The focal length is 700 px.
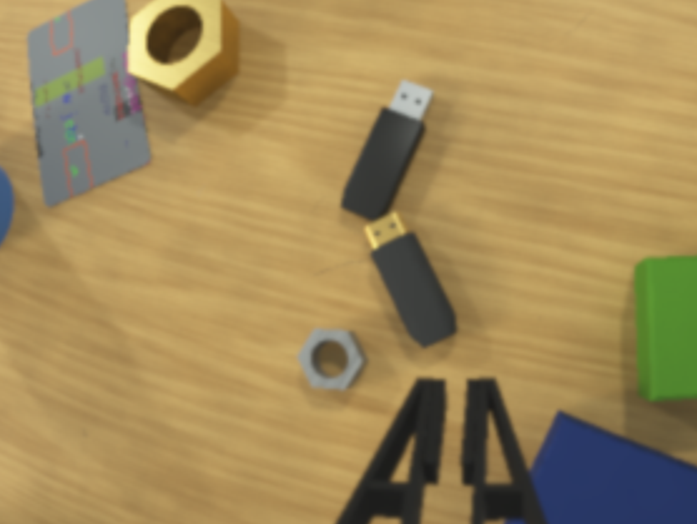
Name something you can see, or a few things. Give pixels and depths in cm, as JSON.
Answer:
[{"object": "nut", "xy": [314, 367], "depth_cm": 23.2}, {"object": "plug", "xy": [412, 282], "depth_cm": 22.3}]

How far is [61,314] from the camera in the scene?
0.874ft

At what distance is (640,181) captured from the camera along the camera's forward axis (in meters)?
0.220

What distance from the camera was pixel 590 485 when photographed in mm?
187

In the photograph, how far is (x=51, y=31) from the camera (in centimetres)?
28.7

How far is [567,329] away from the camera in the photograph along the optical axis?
22.1cm

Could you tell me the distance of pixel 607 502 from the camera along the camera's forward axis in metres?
0.185

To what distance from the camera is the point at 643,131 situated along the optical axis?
222 millimetres

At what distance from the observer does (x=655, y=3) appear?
0.741 ft
